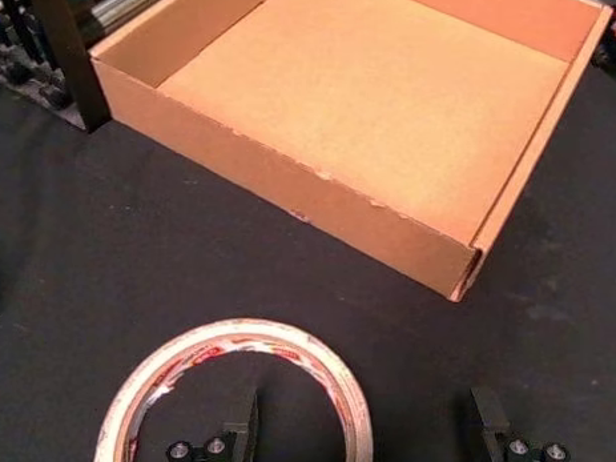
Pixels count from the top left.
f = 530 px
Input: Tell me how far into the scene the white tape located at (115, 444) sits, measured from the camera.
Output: Somewhere near 0.180 metres.
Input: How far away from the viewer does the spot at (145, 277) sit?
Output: Somewhere near 0.224 metres.
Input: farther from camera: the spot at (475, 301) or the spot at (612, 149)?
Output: Looks like the spot at (612, 149).
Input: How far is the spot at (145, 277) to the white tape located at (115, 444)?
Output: Somewhere around 0.069 metres.
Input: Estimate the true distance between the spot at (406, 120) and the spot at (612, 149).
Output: About 0.113 metres, straight-line.
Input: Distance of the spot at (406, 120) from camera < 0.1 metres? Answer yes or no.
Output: no
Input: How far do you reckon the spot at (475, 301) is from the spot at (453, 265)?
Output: It's about 0.027 metres.
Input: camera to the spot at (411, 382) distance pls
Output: I'd say 0.198 metres.
